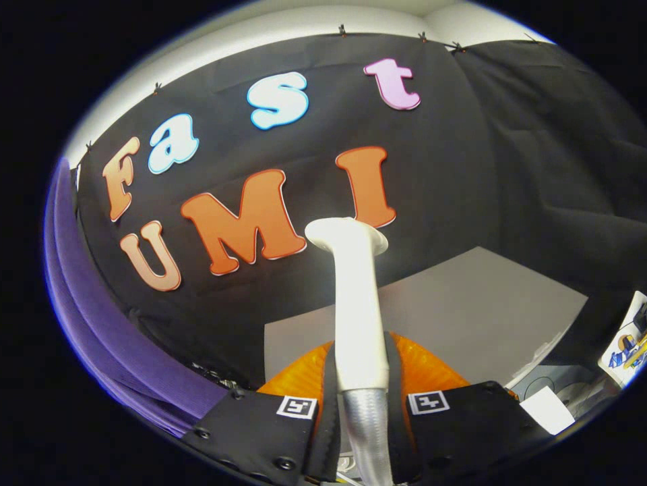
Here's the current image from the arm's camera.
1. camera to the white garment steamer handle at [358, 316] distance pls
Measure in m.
0.123
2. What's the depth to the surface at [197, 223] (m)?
0.679
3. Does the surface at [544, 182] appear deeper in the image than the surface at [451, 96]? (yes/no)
No
